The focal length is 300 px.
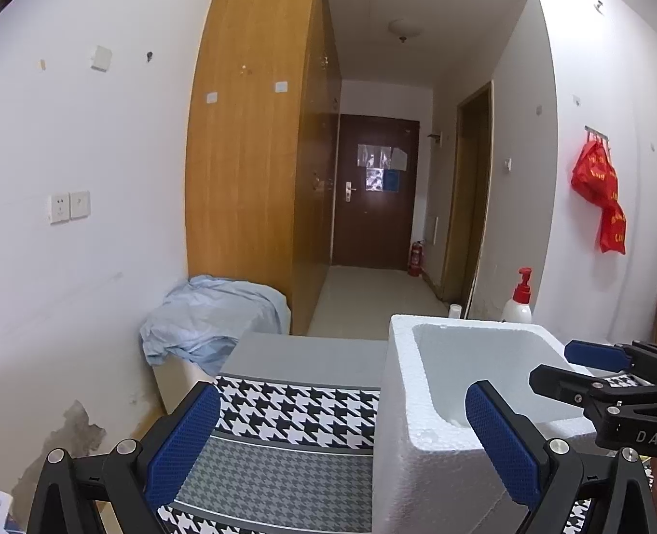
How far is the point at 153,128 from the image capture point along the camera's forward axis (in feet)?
3.331

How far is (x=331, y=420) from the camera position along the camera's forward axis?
343mm

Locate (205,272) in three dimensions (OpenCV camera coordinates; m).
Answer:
(-0.648, 0.018, 1.478)

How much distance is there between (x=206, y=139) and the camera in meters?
1.296

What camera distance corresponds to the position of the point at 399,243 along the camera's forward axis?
151.88 inches

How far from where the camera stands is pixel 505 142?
160.6cm

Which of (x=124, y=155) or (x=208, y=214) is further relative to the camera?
(x=208, y=214)

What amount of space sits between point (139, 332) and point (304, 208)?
3.551 feet

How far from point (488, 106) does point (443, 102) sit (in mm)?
1356

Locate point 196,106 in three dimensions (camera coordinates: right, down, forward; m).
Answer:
(-0.676, -0.833, 1.251)

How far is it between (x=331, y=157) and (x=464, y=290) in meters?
1.894

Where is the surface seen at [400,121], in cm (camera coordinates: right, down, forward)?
(90.6, -190.8, 346.2)

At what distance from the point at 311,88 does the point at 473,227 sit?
1.734 m

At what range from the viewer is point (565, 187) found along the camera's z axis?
1088 millimetres

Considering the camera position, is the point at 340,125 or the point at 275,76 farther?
the point at 340,125

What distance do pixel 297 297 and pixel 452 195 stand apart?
6.354 ft

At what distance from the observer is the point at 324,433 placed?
1.049ft

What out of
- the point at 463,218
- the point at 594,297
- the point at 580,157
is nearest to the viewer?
the point at 580,157

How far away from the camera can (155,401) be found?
1120 mm

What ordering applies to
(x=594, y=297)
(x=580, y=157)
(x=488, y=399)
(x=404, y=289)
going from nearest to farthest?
1. (x=488, y=399)
2. (x=580, y=157)
3. (x=594, y=297)
4. (x=404, y=289)

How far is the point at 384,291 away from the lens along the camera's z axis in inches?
121.20

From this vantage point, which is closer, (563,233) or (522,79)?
(563,233)

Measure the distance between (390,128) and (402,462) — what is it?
3943mm
